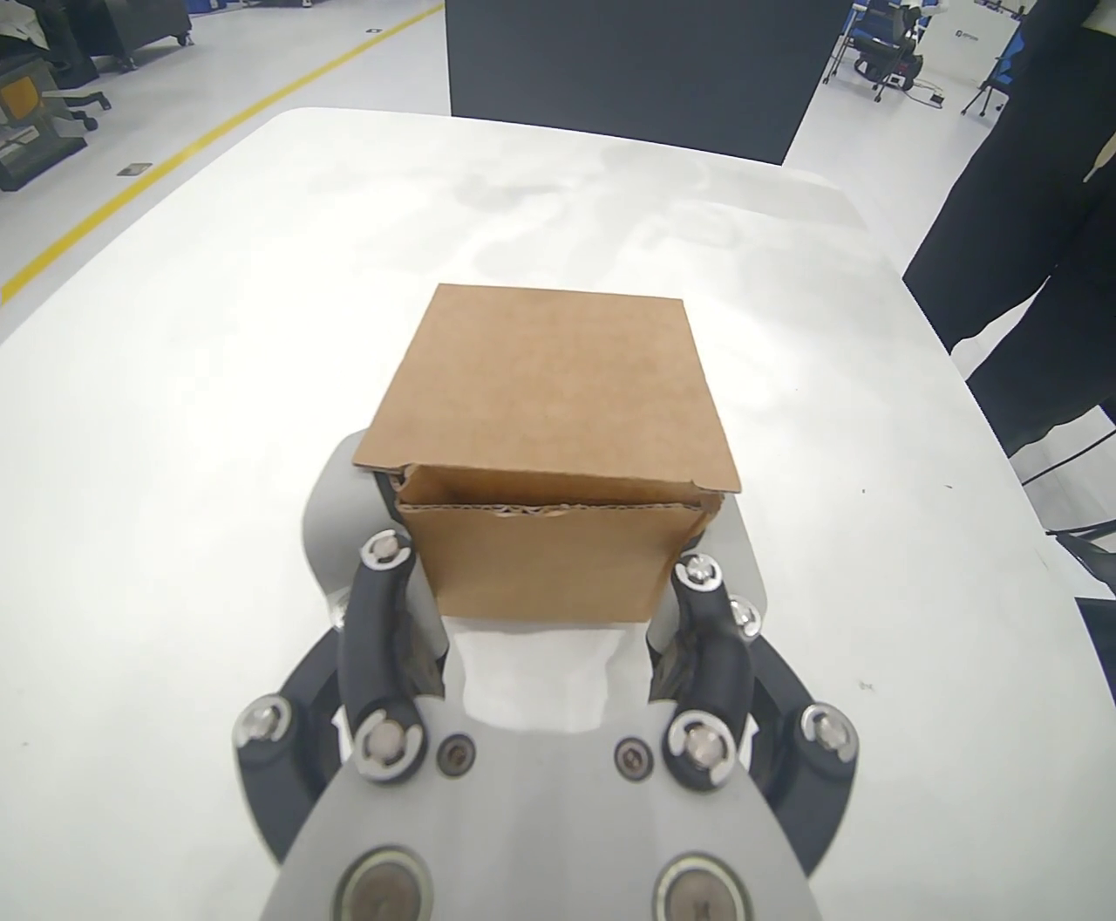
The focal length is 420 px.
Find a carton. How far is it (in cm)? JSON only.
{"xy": [549, 394], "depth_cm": 10.5}
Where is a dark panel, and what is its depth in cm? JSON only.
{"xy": [629, 70], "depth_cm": 76.8}
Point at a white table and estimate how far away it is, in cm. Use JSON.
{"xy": [173, 350], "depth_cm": 22.2}
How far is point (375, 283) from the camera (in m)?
0.27
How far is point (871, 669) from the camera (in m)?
0.16
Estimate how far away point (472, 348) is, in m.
0.12
